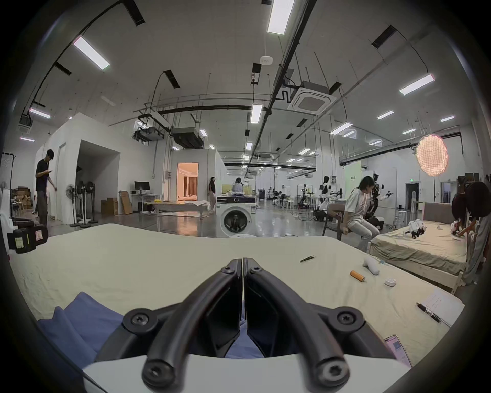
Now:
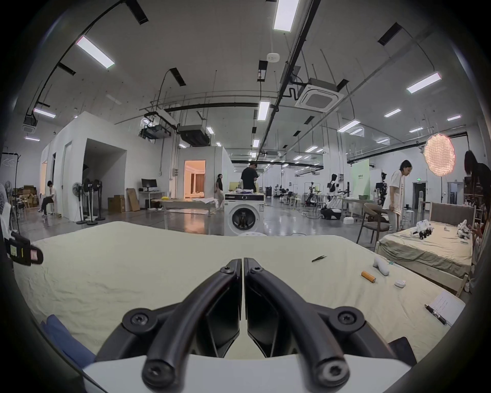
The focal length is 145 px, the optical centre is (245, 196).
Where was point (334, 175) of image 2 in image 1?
[326, 177]
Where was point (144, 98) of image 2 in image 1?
[138, 100]
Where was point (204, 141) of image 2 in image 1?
[197, 144]
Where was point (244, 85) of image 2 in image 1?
[237, 87]
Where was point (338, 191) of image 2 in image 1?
[330, 193]
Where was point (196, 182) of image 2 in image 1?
[189, 185]
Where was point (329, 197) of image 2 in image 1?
[321, 199]
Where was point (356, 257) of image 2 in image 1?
[345, 257]
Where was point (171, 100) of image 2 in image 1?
[165, 102]
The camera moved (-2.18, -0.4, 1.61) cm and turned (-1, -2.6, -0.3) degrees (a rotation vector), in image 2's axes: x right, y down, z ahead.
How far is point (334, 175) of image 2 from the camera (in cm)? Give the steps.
Same point in image 1: (326, 177)
Lens distortion: too large to triangulate
Depth ≈ 445.0 cm
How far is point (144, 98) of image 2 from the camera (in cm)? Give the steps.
Same point in image 1: (138, 100)
Lens distortion: too large to triangulate
Depth ≈ 475.2 cm
